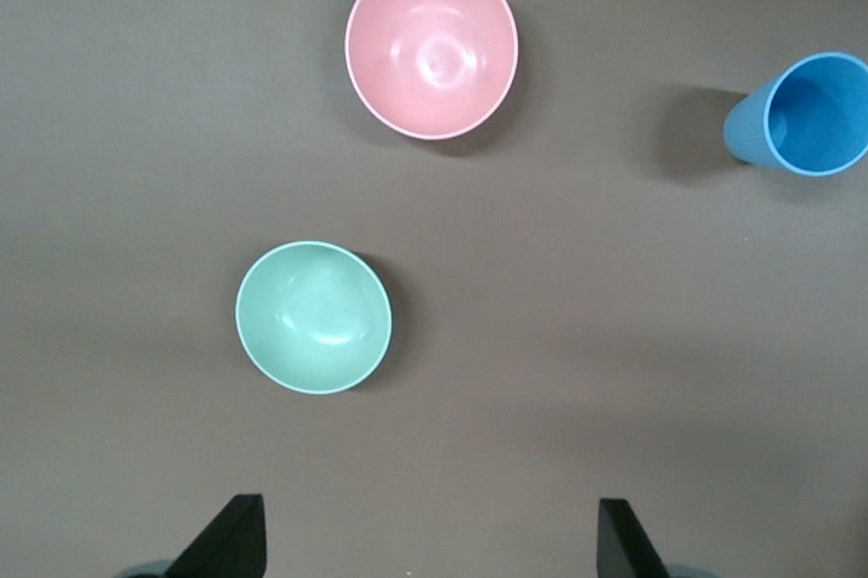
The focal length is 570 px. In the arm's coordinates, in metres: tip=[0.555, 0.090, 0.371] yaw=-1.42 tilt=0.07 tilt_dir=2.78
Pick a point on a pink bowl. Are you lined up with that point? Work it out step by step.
Pink bowl: pixel (430, 28)
Where the gripper would land: (473, 295)
Offset right in the image ≈ -0.032 m
Offset up in the image ≈ 0.230 m
Image right, in the arm's axes = (cos(yaw), sin(yaw)) = (cos(-1.42), sin(-1.42)) = (0.150, -0.989)
Image up, in the arm's axes = (-sin(yaw), cos(yaw)) = (0.989, 0.150)
Move = offset right × image right + offset up × image up = -0.032 × (0.150, -0.989) + 0.230 × (0.989, 0.150) = (0.223, 0.066) m
Target = tip + move = (0.555, 0.090) + (0.223, 0.066) = (0.778, 0.156) m
Distance to move = √(0.223² + 0.066²) = 0.233 m
Lined up (within 0.02 m)? 0.233 ≥ 0.02, so no
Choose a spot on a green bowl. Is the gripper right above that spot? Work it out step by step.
Green bowl: pixel (312, 305)
Where the gripper would land: (473, 295)
Offset right in the image ≈ -0.150 m
Offset up in the image ≈ -0.007 m
Image right, in the arm's axes = (cos(yaw), sin(yaw)) = (cos(-1.42), sin(-1.42)) = (0.150, -0.989)
Image up, in the arm's axes = (-sin(yaw), cos(yaw)) = (0.989, 0.150)
Move = offset right × image right + offset up × image up = -0.150 × (0.150, -0.989) + (-0.007) × (0.989, 0.150) = (-0.029, 0.147) m
Target = tip + move = (0.555, 0.090) + (-0.029, 0.147) = (0.526, 0.237) m
Distance to move = √((-0.029)² + 0.147²) = 0.150 m
Lined up (within 0.02 m)? 0.150 ≥ 0.02, so no
